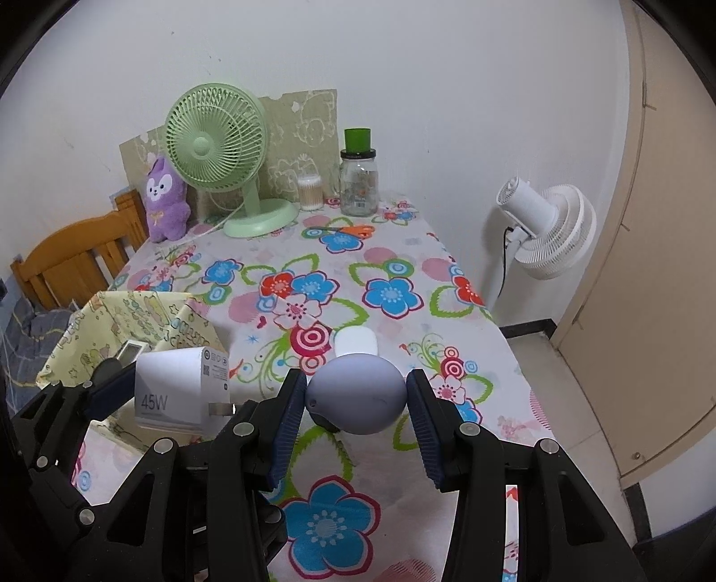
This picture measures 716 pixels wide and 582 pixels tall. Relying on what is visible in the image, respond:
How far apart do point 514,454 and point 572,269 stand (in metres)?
1.248

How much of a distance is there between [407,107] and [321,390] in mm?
671

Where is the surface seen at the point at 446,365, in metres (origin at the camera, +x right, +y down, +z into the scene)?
(0.099, 0.063, 0.283)

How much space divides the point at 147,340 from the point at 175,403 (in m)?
0.247

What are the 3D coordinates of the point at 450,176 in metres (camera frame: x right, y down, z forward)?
(0.257, -0.353, 0.656)

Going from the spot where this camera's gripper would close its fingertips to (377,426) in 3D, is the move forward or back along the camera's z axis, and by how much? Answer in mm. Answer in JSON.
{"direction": "back", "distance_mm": 19}

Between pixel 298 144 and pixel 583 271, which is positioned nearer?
pixel 298 144

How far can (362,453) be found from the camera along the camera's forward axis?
8.52 inches

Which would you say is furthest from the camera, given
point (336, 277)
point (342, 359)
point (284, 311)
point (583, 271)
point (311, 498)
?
point (583, 271)

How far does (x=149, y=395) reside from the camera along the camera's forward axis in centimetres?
11.5

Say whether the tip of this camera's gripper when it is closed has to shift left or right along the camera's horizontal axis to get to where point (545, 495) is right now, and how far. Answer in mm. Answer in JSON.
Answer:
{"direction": "right", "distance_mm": 47}

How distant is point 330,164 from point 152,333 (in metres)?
0.543

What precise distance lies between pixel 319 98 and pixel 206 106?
287 mm

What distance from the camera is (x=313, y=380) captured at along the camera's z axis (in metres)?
0.119

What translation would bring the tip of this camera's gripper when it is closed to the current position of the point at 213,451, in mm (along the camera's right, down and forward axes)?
(-43, 6, -65)

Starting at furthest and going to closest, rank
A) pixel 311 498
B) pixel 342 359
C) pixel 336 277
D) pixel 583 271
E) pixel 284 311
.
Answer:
pixel 583 271, pixel 336 277, pixel 284 311, pixel 311 498, pixel 342 359

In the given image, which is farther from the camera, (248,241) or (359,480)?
(248,241)

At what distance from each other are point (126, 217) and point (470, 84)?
3.186 feet

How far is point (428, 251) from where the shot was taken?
1.489 ft

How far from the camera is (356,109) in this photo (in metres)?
0.522

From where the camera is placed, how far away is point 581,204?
46.2 cm

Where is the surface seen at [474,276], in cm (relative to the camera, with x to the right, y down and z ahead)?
(41.5, -10.4, 90.0)

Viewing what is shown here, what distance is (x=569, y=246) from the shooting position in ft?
1.592

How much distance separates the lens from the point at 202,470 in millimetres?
62

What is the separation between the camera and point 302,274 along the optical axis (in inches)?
16.37

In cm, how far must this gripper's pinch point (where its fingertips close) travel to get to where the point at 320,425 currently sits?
13.5

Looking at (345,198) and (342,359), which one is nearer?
(342,359)
